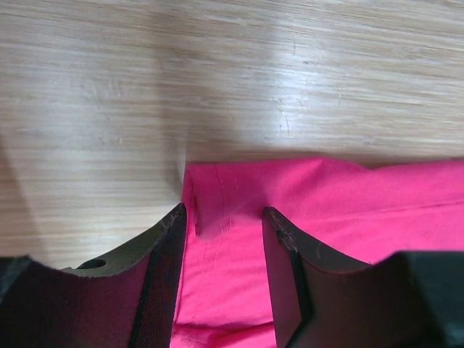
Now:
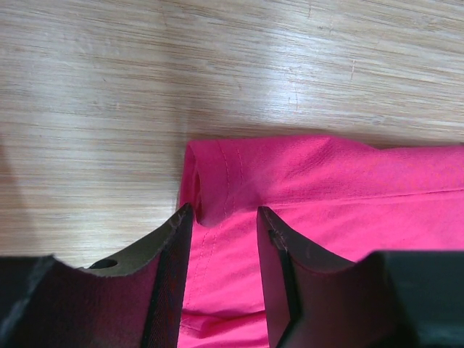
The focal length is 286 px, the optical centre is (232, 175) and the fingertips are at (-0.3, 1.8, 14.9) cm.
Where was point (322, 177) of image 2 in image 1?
[317, 197]
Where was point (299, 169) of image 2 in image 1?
[294, 189]
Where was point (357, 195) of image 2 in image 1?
[352, 211]
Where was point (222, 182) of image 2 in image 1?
[219, 203]
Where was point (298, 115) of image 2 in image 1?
[290, 140]
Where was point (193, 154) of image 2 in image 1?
[192, 178]
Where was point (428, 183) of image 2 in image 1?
[421, 198]
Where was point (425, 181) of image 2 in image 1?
[418, 196]
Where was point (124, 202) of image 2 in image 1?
[129, 226]
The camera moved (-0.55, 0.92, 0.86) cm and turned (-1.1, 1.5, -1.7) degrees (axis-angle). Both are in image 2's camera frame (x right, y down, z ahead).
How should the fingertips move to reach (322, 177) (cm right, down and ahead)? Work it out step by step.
Same point in image 1: (317, 197)
Lens distortion: small
Corrected for the turn = (317, 197) rotated by (1.1, -1.5, 1.7) degrees = (308, 194)
Shift in y = 194 − 177 = 17 px
Pixels from centre = 194 − 175 = 19 px
Depth = (focal length × move down − pixels from centre × move ahead) ÷ shift = (286 × 0.92 − 19 × 0.86) ÷ 17 = (263.12 − 16.34) ÷ 17 = 246.78 ÷ 17 = 14.5 cm
Right of the camera = (x − centre x) × depth ÷ focal length = (322 − 232) × 14.5 ÷ 286 = 4.6 cm
Down from the camera = (y − centre y) × depth ÷ focal length = (177 − 175) × 14.5 ÷ 286 = 0.1 cm
From the fingertips = (right, down, depth) − fingertips = (4.6, 0.1, 14.5) − (-0.3, 1.8, 14.9) = (4.9, -1.7, -0.4) cm
Between the fingers? maybe
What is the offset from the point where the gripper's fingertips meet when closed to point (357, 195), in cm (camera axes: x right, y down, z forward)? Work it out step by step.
Same point in image 1: (352, 211)
Lens distortion: small
Corrected for the turn = (352, 211) rotated by (1.1, -1.5, 1.7) degrees = (342, 208)
Shift in x = 342 − 357 = -15 px
Pixels from centre = 342 − 232 = 110 px
Depth = (focal length × move right − pixels from centre × move ahead) ÷ shift = (286 × (-0.55) − 110 × 0.86) ÷ (-15) = (-157.3 − 94.6) ÷ (-15) = -251.9 ÷ (-15) = 16.8 cm
Right of the camera = (x − centre x) × depth ÷ focal length = (357 − 232) × 16.8 ÷ 286 = 7.3 cm
Down from the camera = (y − centre y) × depth ÷ focal length = (195 − 175) × 16.8 ÷ 286 = 1.2 cm
From the fingertips = (right, down, depth) − fingertips = (7.3, 1.2, 16.8) − (-0.3, 1.8, 14.9) = (7.6, -0.6, 1.9) cm
Between the fingers? no
